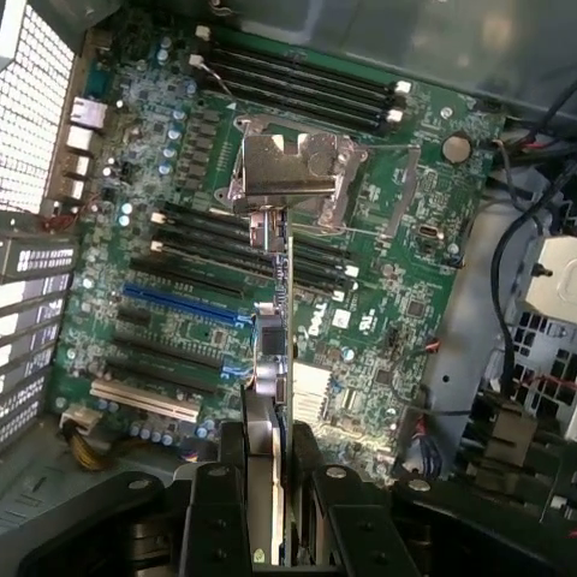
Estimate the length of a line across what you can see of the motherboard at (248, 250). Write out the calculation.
True size ≈ 28.8 cm
Endpoints: (82, 207), (446, 303)
Size in pixels = √((446 − 82)² + (303 − 207)²) = 376 px
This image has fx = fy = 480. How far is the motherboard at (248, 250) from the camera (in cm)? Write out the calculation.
Distance from the camera = focal length × true size / size in pixels = 480 × 28.8 / 376 = 36.8 cm
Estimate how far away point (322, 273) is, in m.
0.356
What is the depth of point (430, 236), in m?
0.343
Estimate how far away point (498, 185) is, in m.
0.357
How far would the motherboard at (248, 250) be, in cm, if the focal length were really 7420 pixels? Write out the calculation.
Distance from the camera = focal length × true size / size in pixels = 7420 × 28.8 / 376 = 568.3 cm
